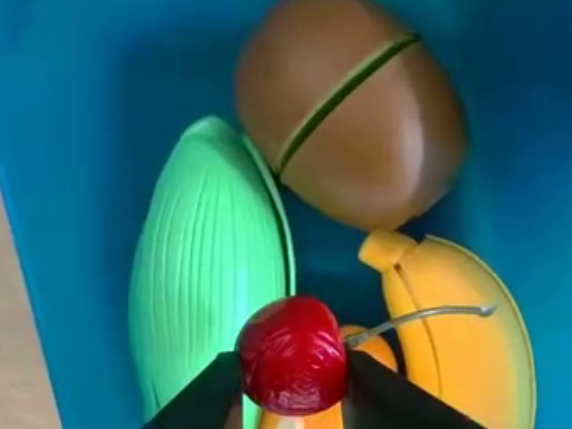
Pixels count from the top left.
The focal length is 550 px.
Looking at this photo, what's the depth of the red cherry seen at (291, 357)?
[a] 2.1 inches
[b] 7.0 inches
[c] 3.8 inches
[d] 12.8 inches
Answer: [c]
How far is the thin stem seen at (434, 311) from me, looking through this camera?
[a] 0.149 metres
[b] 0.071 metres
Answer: [a]
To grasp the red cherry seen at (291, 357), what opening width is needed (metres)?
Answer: 0.019 metres.
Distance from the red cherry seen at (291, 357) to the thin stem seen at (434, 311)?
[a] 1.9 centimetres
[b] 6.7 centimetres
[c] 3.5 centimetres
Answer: [b]
